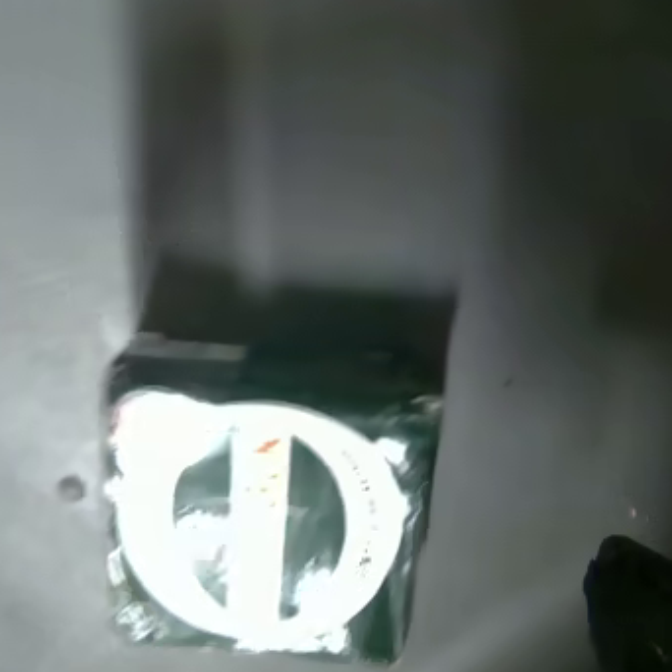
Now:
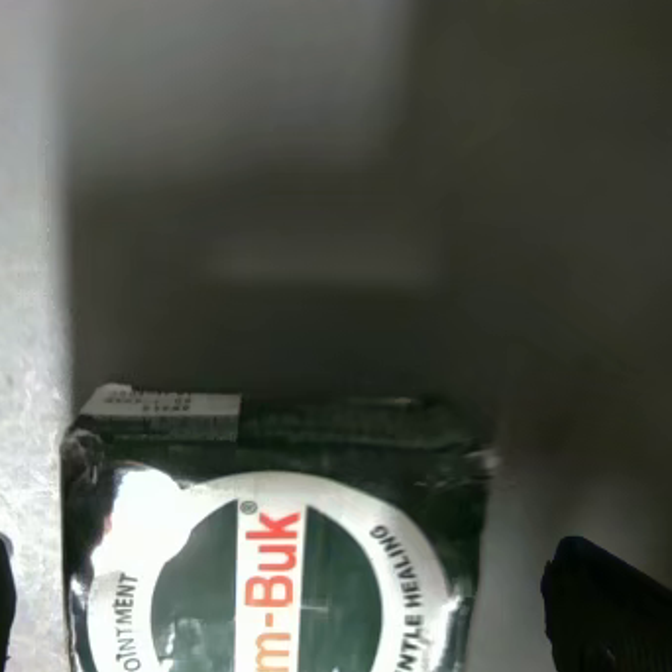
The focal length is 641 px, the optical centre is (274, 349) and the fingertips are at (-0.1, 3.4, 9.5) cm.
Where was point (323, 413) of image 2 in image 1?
[309, 360]
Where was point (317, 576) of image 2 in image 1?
[298, 487]
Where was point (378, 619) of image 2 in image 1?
[343, 524]
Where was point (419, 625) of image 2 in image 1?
[376, 530]
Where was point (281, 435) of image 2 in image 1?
[275, 375]
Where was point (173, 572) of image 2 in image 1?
[188, 477]
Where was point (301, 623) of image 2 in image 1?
[286, 523]
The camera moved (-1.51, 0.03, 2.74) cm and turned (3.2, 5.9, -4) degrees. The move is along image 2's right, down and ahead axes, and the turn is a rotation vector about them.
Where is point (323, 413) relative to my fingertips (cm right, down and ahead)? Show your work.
Match in image 1: (309, 360)
Lens distortion: small
With the camera's turn undone = (309, 360) rotated by (-3.2, -5.9, 4) degrees = (241, 396)
Shift in x = 241 - 323 = -82 px
Pixels from centre = 241 - 274 = -33 px
Depth = (focal length * move right - pixels from centre * move ahead) / shift = (641 * (-1.51) - (-33) * 2.74) / (-82) = (-967.91 - (-90.42)) / (-82) = -877.49 / (-82) = 10.7 cm
Right of the camera = (x - centre x) * depth / focal length = (323 - 274) * 10.7 / 641 = 0.8 cm
Down from the camera = (y - centre y) * depth / focal length = (413 - 349) * 10.7 / 641 = 1.1 cm
Offset = (right, down, depth) - fingertips = (0.8, 1.1, 10.7) - (-0.1, 3.4, 9.5) = (0.9, -2.3, 1.2) cm
Between the fingers? no
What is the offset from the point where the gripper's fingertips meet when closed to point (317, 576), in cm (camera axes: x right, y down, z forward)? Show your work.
Match in image 1: (298, 487)
Lens distortion: small
With the camera's turn undone = (298, 487) rotated by (-3.2, -5.9, 4) degrees = (221, 524)
Shift in x = 221 - 317 = -96 px
Pixels from centre = 221 - 274 = -53 px
Depth = (focal length * move right - pixels from centre * move ahead) / shift = (641 * (-1.51) - (-53) * 2.74) / (-96) = (-967.91 - (-145.22)) / (-96) = -822.69 / (-96) = 8.6 cm
Right of the camera = (x - centre x) * depth / focal length = (317 - 274) * 8.6 / 641 = 0.6 cm
Down from the camera = (y - centre y) * depth / focal length = (576 - 349) * 8.6 / 641 = 3.0 cm
Offset = (right, down, depth) - fingertips = (0.6, 3.0, 8.6) - (-0.1, 3.4, 9.5) = (0.7, -0.4, -0.9) cm
Between the fingers? yes
